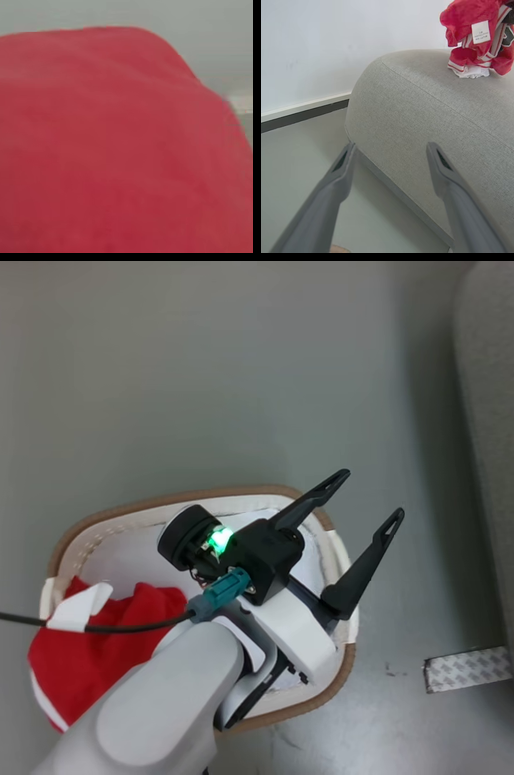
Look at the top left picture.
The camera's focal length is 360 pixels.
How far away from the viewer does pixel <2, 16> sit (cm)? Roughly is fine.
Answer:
40
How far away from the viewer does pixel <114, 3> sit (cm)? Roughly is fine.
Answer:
43
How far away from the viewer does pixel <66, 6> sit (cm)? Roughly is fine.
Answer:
41
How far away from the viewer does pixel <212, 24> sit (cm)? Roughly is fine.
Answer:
50
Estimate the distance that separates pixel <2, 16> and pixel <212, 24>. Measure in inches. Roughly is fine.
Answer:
11
